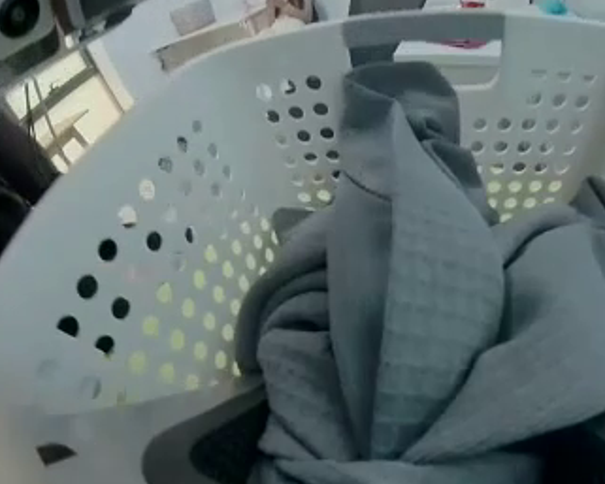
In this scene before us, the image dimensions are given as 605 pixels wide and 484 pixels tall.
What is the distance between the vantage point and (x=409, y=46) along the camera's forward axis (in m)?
0.54

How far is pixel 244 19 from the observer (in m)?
2.04

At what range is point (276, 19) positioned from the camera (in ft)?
6.68

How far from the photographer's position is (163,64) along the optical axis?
260.2cm

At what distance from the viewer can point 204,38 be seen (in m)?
2.27

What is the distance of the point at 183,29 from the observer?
7.834ft
